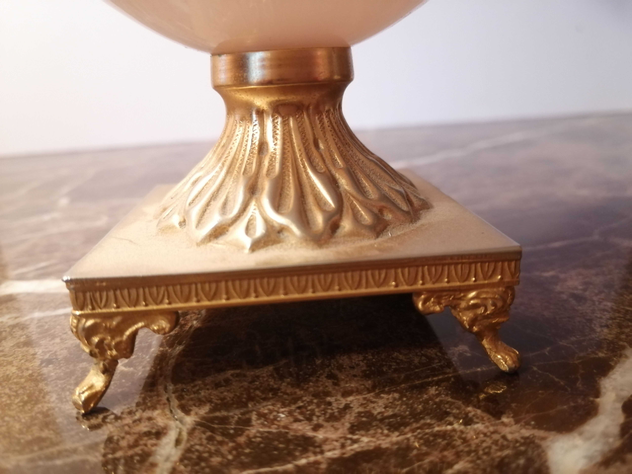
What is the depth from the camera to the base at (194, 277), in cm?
16.0
